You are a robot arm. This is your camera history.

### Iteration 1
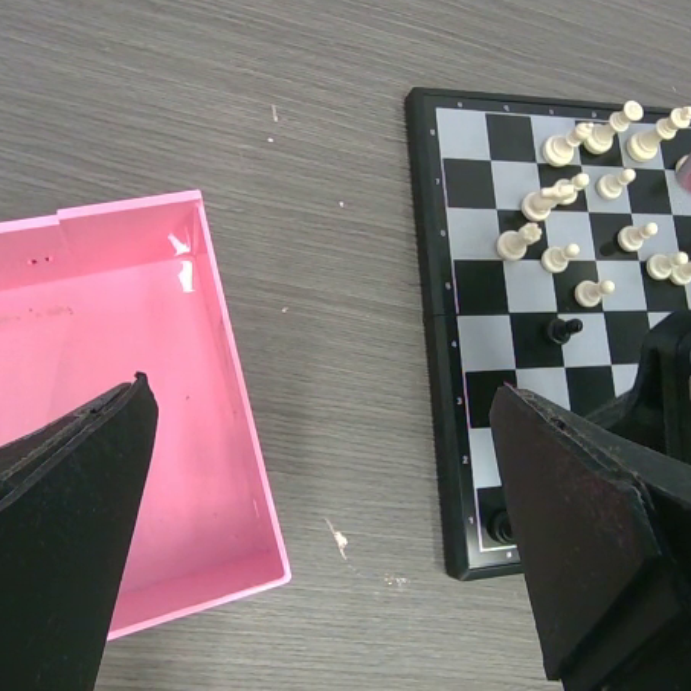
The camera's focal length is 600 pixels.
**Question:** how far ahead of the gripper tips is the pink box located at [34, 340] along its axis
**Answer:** Something like 10.5 centimetres.


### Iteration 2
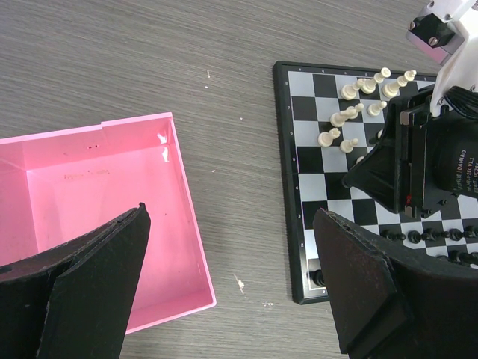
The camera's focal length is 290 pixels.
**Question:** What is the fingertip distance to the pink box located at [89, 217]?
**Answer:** Approximately 20.5 centimetres.


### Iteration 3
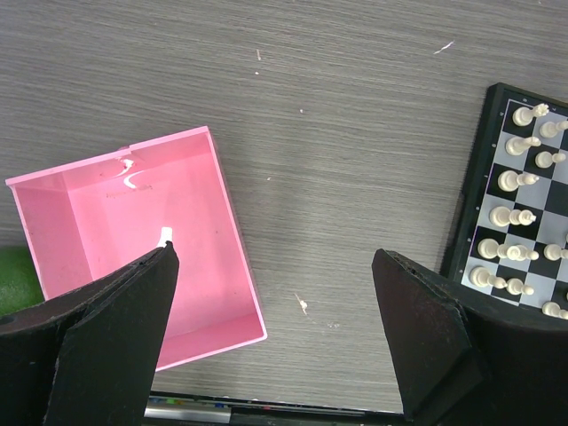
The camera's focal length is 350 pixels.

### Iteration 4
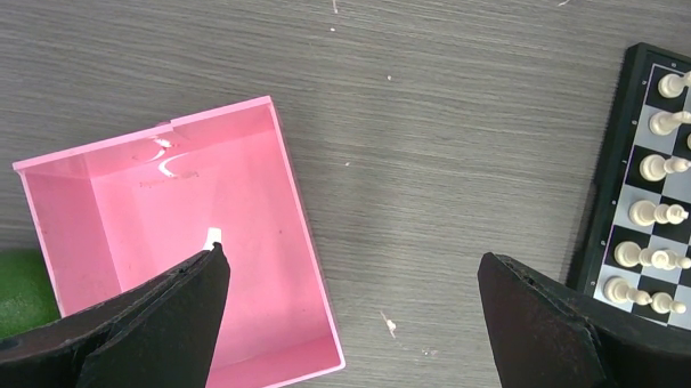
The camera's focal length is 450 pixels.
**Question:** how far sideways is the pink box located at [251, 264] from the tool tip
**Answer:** Probably 8.0 centimetres to the left.


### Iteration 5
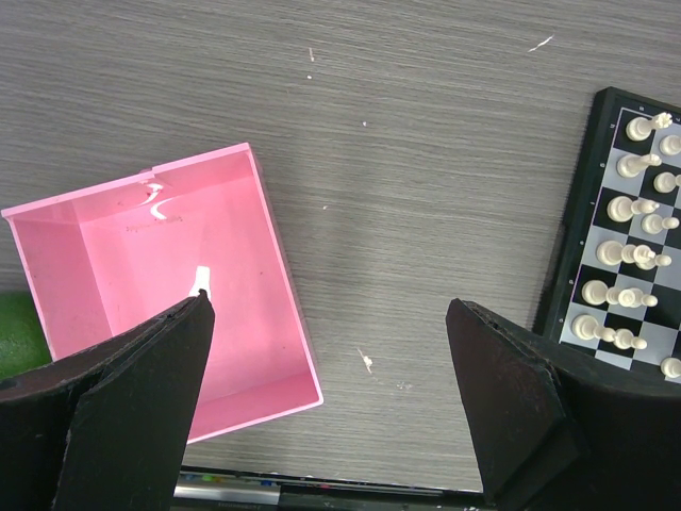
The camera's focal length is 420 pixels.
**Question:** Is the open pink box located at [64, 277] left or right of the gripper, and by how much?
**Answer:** For the open pink box located at [64, 277]: 18.1 centimetres to the left.

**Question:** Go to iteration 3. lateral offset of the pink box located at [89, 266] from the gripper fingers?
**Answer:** I'd say 17.8 centimetres to the left.

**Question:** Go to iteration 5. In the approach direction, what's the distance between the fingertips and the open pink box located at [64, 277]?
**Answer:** Around 8.6 centimetres to go.

